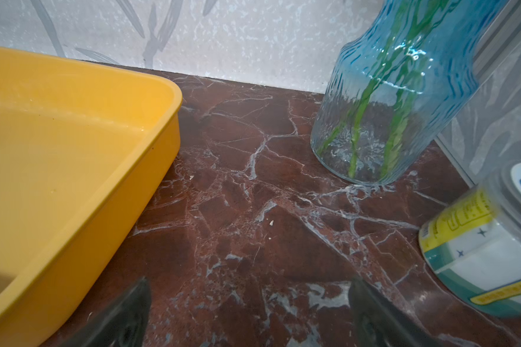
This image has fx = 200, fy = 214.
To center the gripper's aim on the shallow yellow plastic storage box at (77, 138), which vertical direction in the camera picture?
up
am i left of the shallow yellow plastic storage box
no
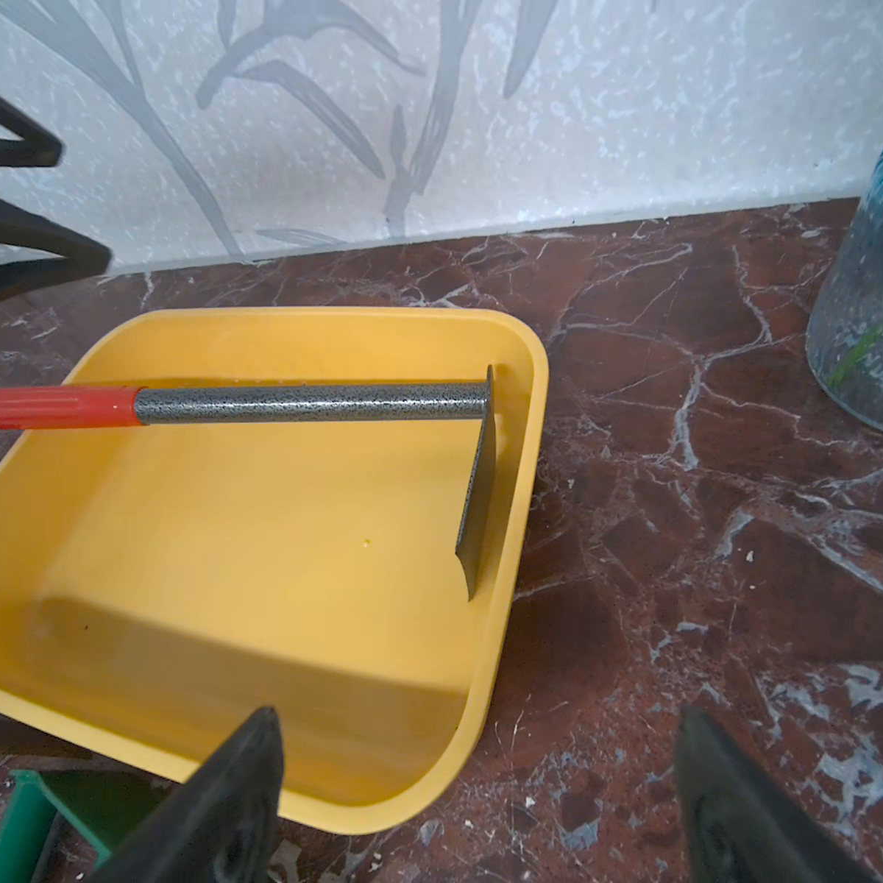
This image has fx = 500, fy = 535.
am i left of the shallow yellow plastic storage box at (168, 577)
no
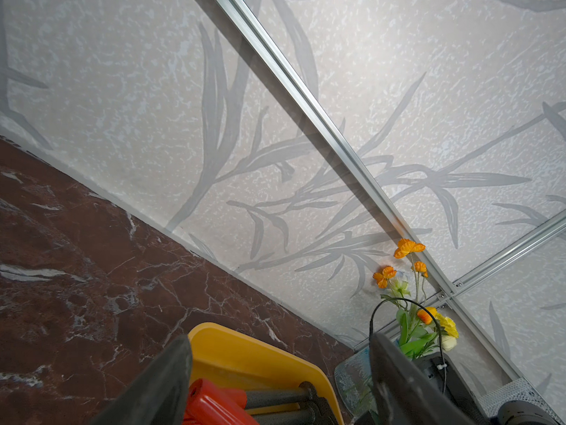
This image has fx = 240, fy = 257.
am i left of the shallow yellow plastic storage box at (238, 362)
no
